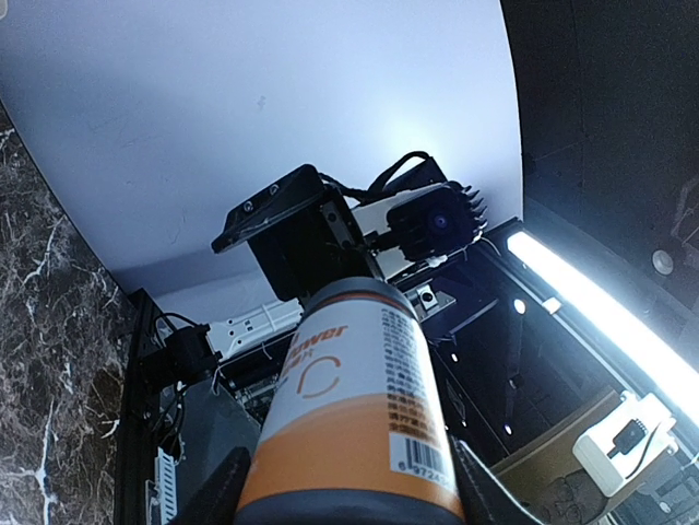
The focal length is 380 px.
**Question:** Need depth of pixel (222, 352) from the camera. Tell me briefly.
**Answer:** Somewhere near 544 mm.

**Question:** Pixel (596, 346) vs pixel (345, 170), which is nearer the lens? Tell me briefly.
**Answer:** Pixel (596, 346) sits closer.

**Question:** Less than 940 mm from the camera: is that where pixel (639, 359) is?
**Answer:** yes

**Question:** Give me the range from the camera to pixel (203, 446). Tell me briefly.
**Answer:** 633 mm.

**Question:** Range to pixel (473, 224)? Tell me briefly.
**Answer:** Roughly 191 mm from the viewpoint.

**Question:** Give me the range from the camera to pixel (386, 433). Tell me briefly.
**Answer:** It's about 70 mm away.

